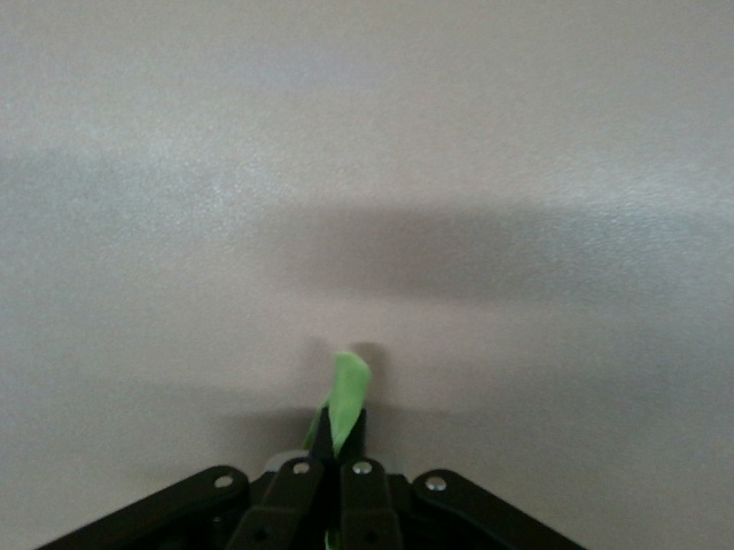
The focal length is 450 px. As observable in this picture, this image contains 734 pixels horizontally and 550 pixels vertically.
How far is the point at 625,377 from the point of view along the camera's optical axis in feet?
0.503

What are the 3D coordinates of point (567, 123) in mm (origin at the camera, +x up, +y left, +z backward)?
(50, -63, -141)

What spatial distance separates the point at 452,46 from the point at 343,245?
0.071 m

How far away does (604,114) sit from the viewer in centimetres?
14.1

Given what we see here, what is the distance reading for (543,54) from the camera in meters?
0.138

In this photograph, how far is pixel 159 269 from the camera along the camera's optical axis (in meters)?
0.146

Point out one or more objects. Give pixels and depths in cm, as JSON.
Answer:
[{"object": "lettuce", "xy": [349, 384], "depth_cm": 14.5}]

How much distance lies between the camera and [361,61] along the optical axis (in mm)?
138

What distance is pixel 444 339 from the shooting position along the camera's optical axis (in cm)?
15.1

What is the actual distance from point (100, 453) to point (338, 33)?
0.534ft

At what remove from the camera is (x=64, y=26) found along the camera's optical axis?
13.6cm

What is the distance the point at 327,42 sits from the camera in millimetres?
137

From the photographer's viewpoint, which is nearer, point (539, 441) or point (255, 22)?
point (255, 22)

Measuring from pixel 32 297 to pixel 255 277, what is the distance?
7.5cm

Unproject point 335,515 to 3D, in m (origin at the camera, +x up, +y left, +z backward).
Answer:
(-0.064, 0.010, -0.120)

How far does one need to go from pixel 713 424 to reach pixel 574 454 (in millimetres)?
50
